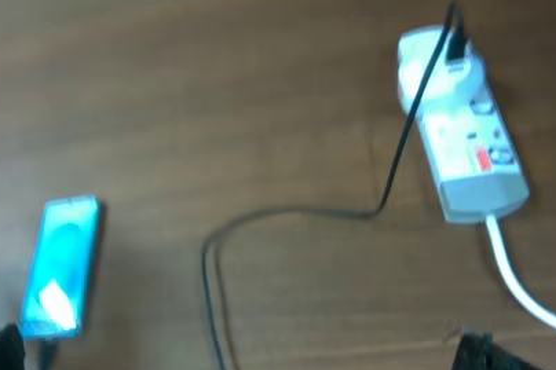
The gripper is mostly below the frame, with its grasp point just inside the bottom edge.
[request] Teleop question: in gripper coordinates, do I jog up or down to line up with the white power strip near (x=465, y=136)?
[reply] Down.
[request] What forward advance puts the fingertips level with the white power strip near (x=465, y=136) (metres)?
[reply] 0.30 metres.
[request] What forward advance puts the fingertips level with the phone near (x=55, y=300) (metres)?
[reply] 0.28 metres.
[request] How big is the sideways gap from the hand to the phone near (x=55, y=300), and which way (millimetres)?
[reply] Left by 182 millimetres.
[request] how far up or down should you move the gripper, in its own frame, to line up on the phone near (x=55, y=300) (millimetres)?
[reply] Down by 207 millimetres.
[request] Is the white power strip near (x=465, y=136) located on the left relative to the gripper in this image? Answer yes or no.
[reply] No.
